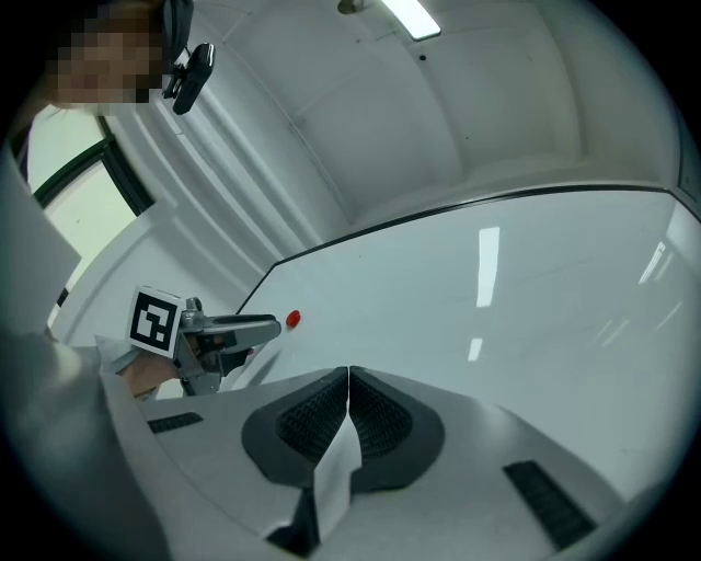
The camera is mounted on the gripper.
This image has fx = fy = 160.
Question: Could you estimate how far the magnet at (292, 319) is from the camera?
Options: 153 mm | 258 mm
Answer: 258 mm

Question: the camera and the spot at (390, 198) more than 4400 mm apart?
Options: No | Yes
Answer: No

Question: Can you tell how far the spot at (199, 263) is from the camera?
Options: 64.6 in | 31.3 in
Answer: 31.3 in

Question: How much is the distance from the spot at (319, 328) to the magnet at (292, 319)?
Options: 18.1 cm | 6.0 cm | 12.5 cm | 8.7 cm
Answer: 6.0 cm

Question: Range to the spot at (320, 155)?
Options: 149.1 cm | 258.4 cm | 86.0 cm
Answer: 149.1 cm

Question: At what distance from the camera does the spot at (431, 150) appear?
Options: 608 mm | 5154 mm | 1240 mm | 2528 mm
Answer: 1240 mm

